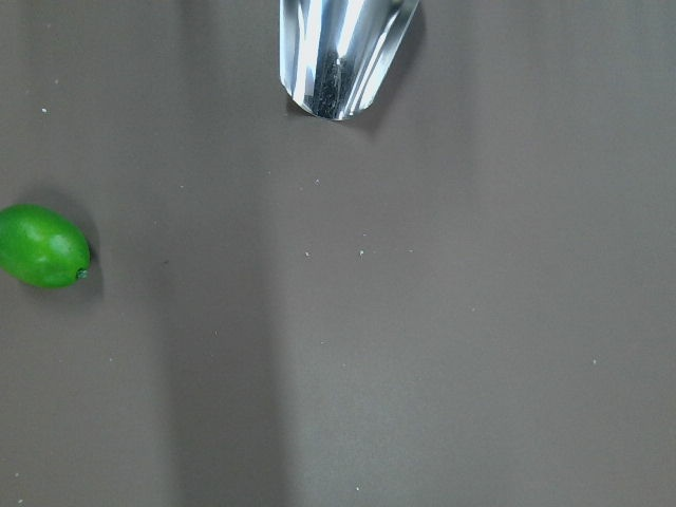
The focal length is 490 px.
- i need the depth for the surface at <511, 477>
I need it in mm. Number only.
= 369
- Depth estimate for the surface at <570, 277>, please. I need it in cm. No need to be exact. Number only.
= 36
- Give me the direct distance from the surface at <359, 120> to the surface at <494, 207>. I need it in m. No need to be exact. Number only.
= 0.12
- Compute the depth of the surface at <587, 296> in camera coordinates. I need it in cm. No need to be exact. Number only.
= 36
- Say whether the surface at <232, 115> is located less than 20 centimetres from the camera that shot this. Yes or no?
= no
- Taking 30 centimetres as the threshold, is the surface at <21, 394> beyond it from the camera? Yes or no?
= yes
